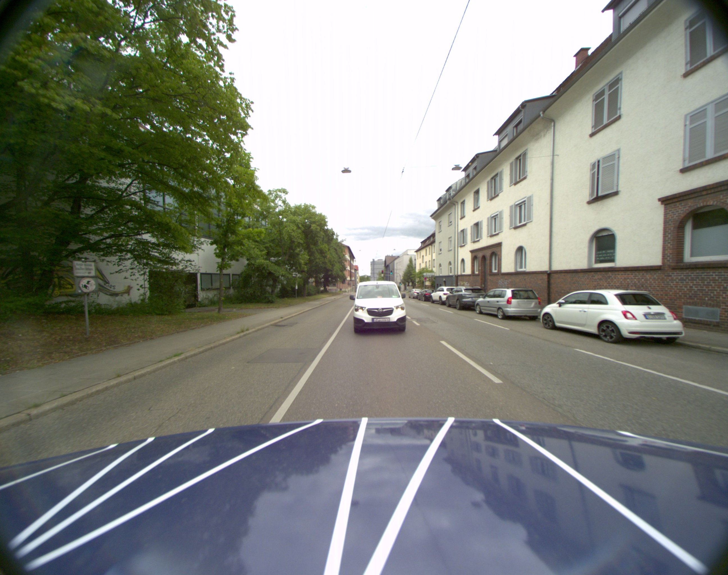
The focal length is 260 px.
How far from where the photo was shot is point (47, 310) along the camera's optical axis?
826 centimetres

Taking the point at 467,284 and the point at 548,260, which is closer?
the point at 548,260

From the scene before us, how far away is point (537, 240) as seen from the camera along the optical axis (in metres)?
15.7

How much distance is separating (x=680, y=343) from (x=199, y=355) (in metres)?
12.2

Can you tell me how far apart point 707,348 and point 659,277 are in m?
3.74

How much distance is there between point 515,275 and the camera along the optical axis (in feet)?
59.1

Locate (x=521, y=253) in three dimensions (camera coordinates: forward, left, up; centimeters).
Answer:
(1799, -1101, 260)

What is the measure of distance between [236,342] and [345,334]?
11.7 ft

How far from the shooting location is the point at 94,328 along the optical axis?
7.95m

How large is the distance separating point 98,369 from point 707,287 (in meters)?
16.3

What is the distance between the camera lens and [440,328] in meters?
10.3

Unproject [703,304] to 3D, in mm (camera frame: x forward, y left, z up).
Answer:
(7957, -10519, -428)

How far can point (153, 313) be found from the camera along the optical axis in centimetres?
1180

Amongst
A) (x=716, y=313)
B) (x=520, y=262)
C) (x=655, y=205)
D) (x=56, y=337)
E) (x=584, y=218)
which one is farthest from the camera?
(x=520, y=262)

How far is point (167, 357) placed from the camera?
20.2 ft

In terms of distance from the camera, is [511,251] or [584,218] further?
[511,251]

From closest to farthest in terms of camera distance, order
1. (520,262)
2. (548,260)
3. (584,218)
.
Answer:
(584,218) < (548,260) < (520,262)

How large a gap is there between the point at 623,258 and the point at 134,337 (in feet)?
58.8

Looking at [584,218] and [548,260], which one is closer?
[584,218]

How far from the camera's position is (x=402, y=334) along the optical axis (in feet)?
29.3

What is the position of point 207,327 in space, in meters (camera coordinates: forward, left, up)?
(10.19, 6.30, -1.49)

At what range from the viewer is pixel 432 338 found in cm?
818

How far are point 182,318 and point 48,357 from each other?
607cm
